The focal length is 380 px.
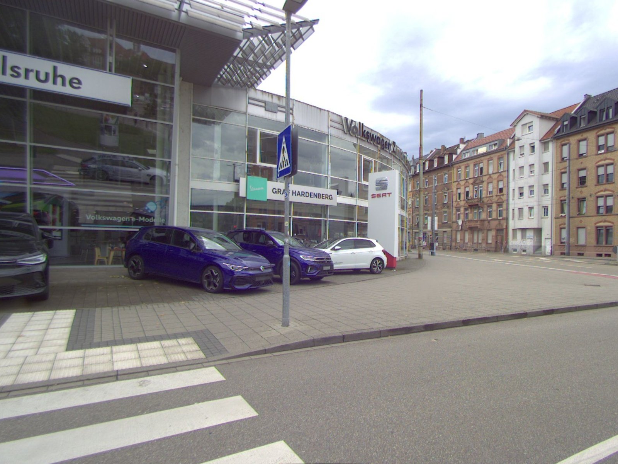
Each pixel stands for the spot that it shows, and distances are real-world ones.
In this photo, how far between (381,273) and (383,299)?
6005mm

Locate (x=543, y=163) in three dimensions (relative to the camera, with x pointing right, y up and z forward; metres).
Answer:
(30.73, 8.62, 48.45)

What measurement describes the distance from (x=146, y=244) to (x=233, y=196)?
22.8 feet

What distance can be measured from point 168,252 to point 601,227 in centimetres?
4748

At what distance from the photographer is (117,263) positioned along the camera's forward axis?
40.5 ft

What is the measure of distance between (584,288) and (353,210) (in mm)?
10758

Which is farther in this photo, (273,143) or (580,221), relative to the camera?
(580,221)

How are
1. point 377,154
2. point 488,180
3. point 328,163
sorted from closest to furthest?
point 328,163, point 377,154, point 488,180

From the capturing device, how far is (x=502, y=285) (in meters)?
11.8

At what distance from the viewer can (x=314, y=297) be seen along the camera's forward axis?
867 centimetres

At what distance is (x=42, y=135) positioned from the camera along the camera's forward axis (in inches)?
992

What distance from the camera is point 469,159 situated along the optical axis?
202 ft

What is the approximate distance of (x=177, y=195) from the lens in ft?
47.4

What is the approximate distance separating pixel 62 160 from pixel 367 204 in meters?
23.2

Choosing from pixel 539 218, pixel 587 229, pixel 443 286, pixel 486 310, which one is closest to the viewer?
pixel 486 310

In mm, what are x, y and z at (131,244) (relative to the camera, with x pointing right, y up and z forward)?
(-4681, -333, 10293)

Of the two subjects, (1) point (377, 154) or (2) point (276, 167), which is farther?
(1) point (377, 154)

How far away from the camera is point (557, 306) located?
863 centimetres

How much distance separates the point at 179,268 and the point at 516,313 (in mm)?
7755

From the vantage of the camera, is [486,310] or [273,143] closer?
[273,143]

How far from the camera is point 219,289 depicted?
362 inches

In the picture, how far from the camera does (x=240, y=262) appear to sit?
9026 mm

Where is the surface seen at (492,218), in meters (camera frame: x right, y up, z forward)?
(27.85, 1.99, 56.49)
